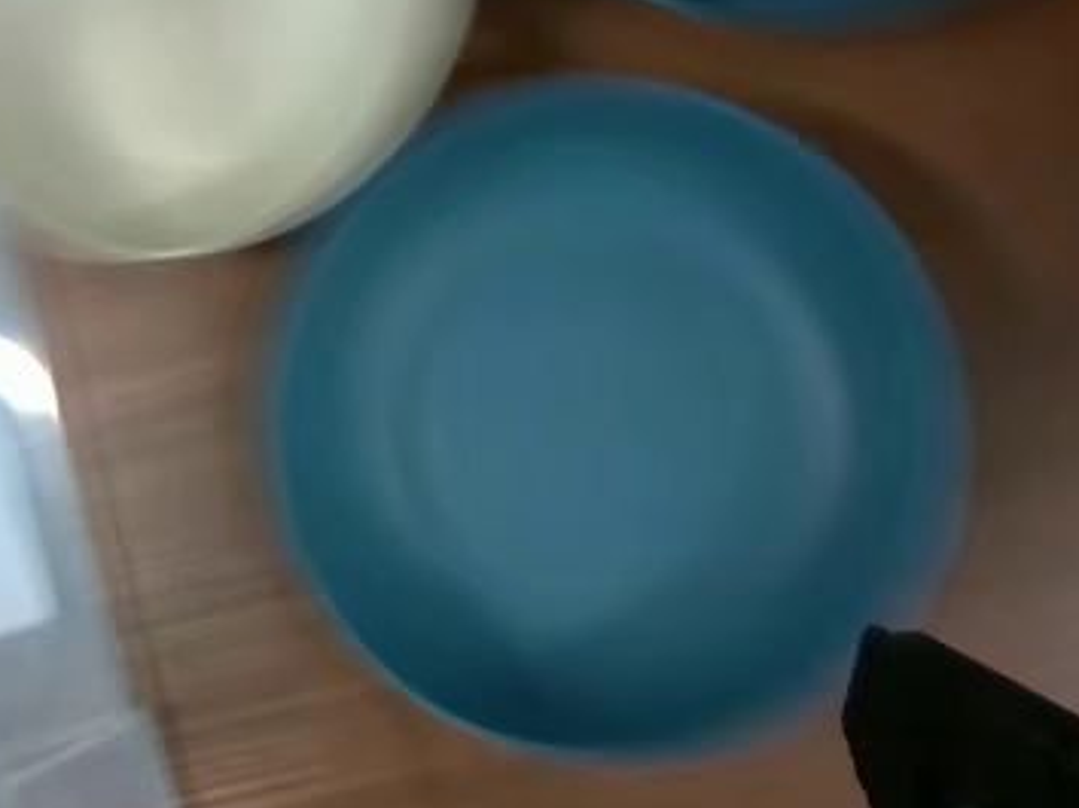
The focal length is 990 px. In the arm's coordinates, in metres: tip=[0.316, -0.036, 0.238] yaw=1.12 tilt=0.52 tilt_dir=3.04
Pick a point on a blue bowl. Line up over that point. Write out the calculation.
Blue bowl: pixel (623, 446)
Going straight down, the gripper lands at: (546, 455)
Gap right in the picture ≈ 0.025 m
Gap up in the picture ≈ 0.003 m
Picture right, in the arm's axes = (cos(yaw), sin(yaw)) = (cos(1.12), sin(1.12)) = (0.436, 0.900)
Picture up, in the arm's axes = (-sin(yaw), cos(yaw)) = (-0.900, 0.436)
Move = gap right × picture right + gap up × picture up = 0.025 × (0.436, 0.900) + 0.003 × (-0.900, 0.436) = (0.008, 0.024) m
Target = tip + move = (0.316, -0.036) + (0.008, 0.024) = (0.324, -0.012) m
Distance to move = √(0.008² + 0.024²) = 0.025 m
Lined up to begin with (within 0.02 m)? 0.025 ≥ 0.02, so no
